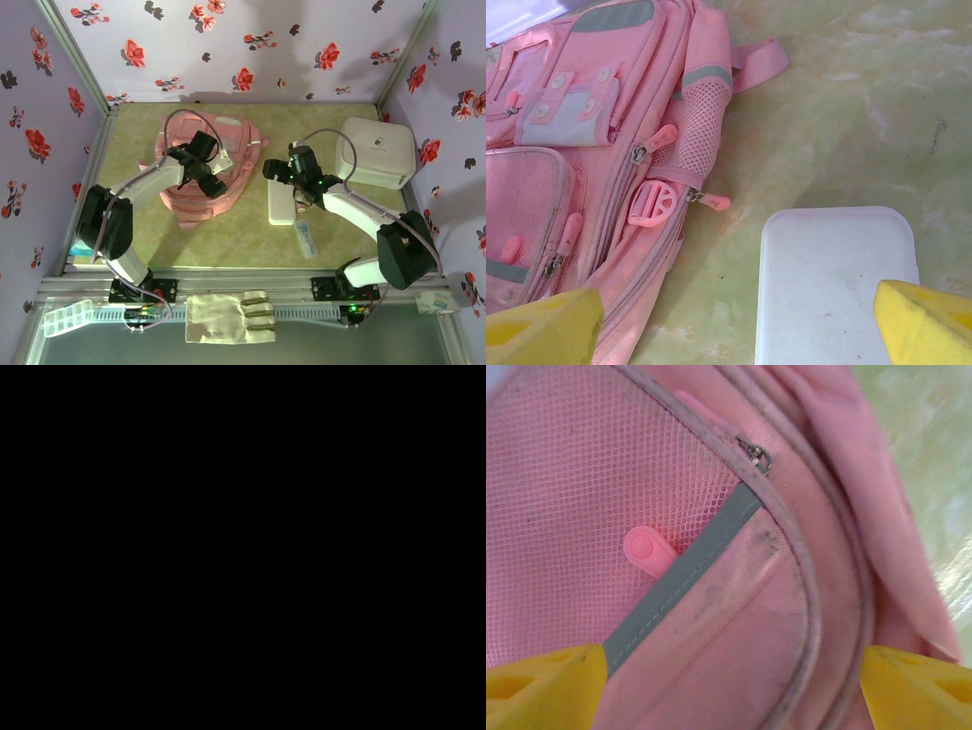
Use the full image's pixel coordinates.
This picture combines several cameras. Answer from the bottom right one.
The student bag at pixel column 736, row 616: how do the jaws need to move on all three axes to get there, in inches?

Right by 0.1 in; up by 0.1 in; forward by 0.3 in.

